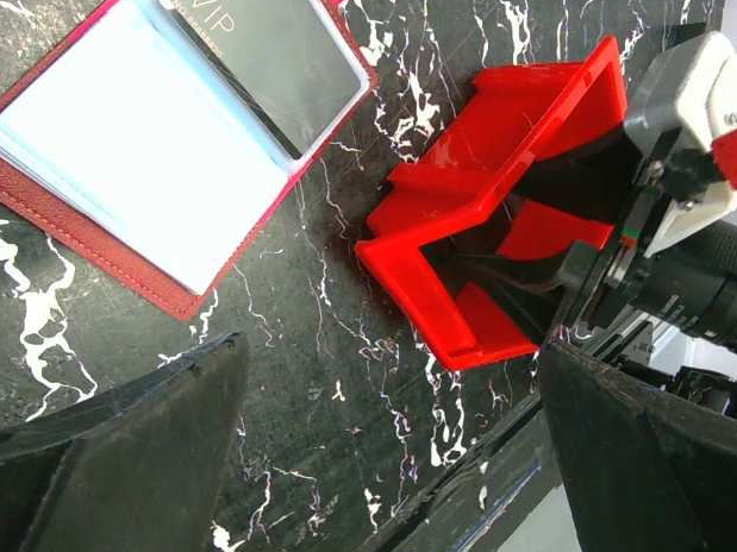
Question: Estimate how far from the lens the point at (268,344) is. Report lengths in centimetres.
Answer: 27.4 cm

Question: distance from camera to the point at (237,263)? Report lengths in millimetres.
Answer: 252 mm

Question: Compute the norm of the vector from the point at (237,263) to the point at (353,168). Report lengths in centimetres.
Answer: 8.2 cm

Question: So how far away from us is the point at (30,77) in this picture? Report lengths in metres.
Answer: 0.183 m

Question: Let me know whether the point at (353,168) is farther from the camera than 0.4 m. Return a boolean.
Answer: False

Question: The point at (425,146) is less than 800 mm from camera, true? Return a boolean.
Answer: True

